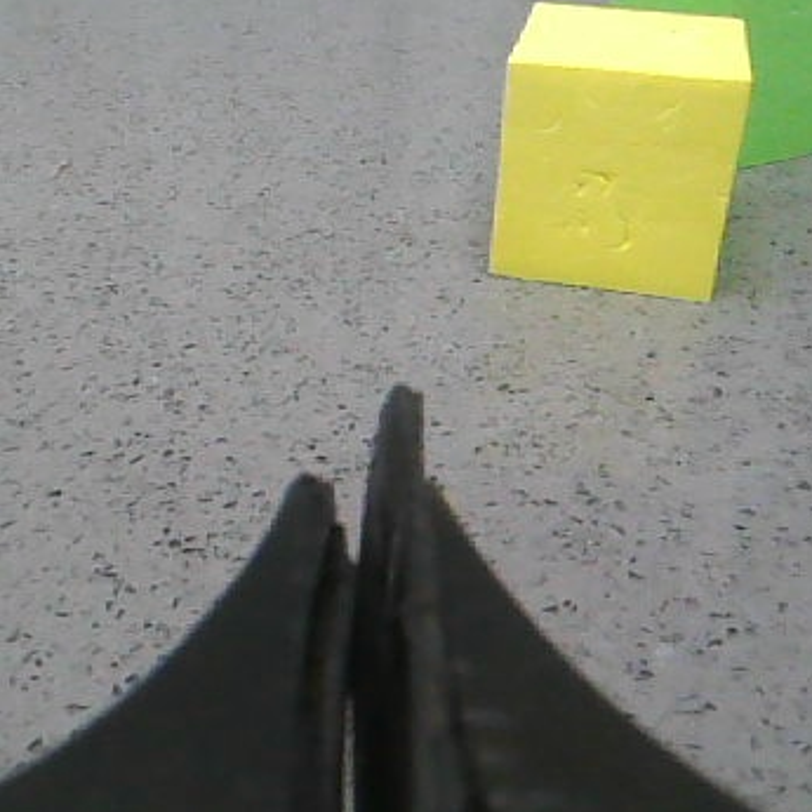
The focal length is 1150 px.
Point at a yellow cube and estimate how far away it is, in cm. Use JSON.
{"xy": [627, 100], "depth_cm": 28.8}
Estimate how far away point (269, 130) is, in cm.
41.8
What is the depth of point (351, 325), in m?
0.294
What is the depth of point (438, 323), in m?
0.296
